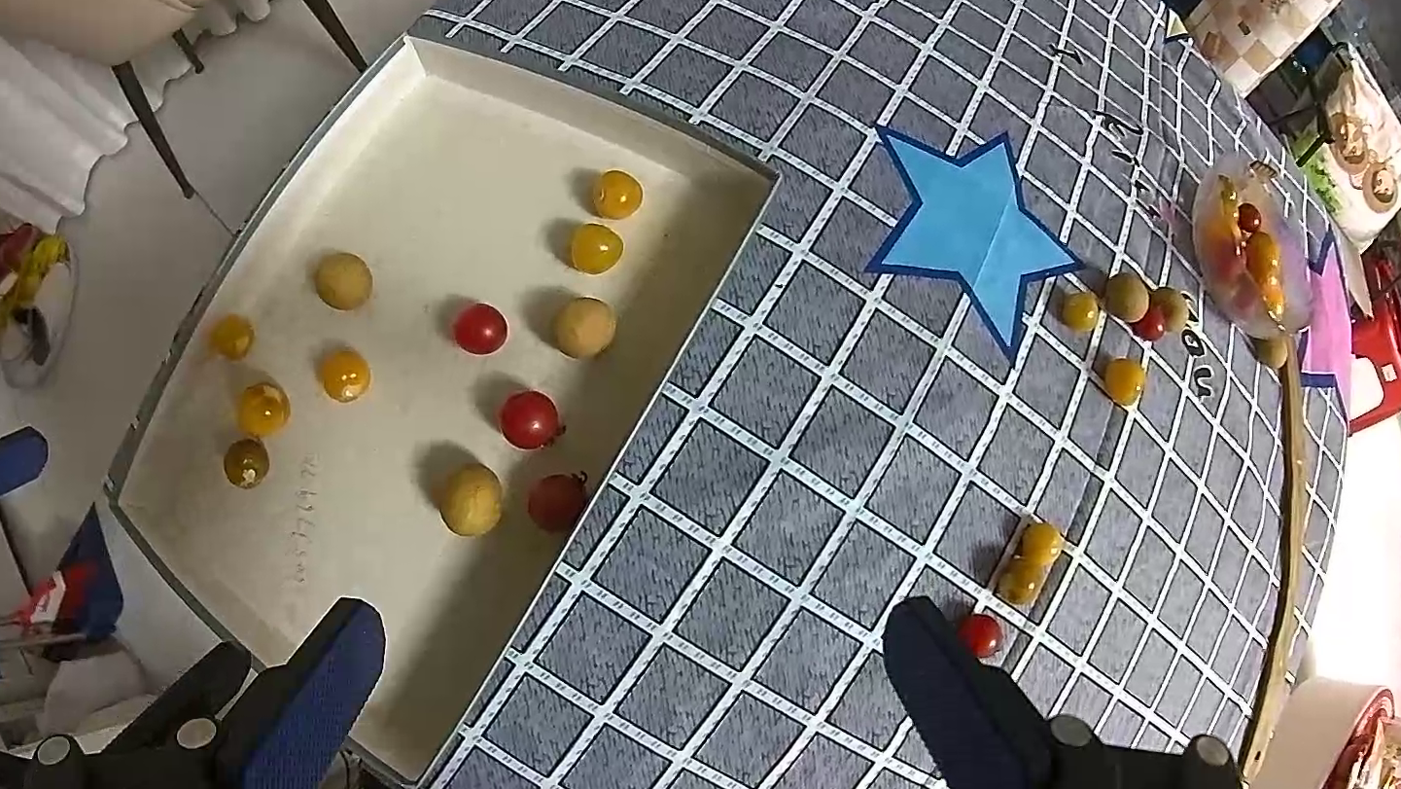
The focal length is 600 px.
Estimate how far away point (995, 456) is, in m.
0.236
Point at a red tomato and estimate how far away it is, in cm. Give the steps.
Position in the image: (530, 421)
Opposite edges: (500, 429), (557, 410)
Size in pixels = √((557 − 500)² + (429 − 410)²) = 60 px
Actual size ≈ 2.3 cm
Depth = focal length × actual size / size in pixels = 600 × 2.3 / 60 = 23.0 cm
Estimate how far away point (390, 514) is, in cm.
24.0
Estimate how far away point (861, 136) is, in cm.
26.1
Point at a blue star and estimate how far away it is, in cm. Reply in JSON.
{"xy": [967, 228], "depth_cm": 25.2}
